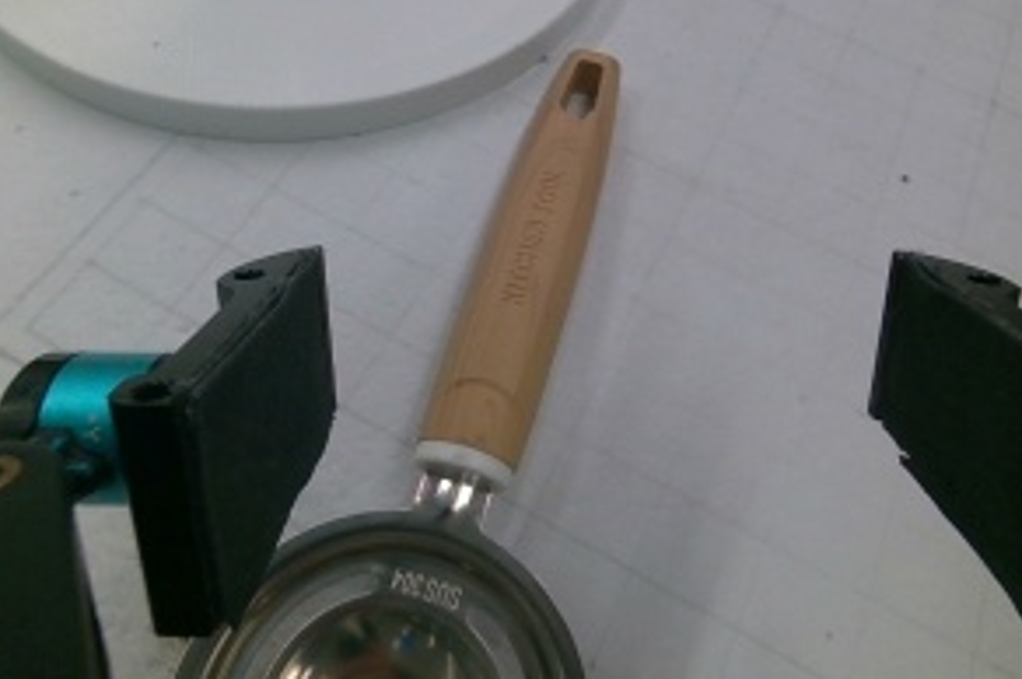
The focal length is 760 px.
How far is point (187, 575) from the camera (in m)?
0.06
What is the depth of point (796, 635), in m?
0.16
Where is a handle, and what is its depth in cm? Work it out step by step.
Pixel: (509, 320)
Endpoints: (479, 249), (577, 278)
Span in pixels = sqrt((577 - 479)**2 + (278 - 249)**2) = 102 px
Actual span ~ 2.3 cm
Distance = focal length * actual span / span in pixels = 760 * 2.3 / 102 = 17.1 cm
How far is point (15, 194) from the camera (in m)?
0.18
